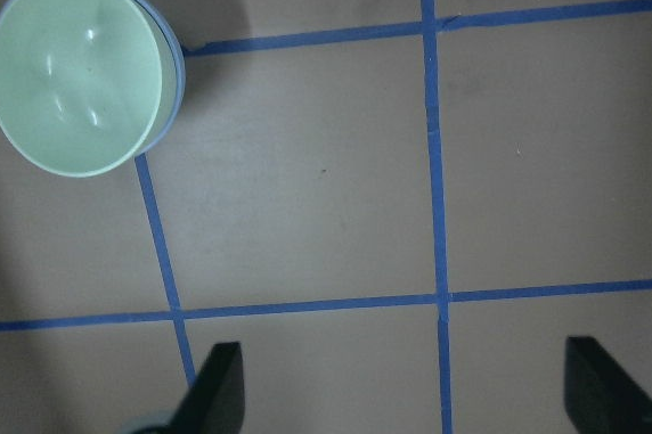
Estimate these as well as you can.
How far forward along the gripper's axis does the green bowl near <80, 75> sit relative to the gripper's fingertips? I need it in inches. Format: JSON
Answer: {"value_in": 10.3}
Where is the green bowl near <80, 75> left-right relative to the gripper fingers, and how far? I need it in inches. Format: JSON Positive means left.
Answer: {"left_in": 9.1}
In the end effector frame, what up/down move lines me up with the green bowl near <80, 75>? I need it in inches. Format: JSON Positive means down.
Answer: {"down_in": -3.7}
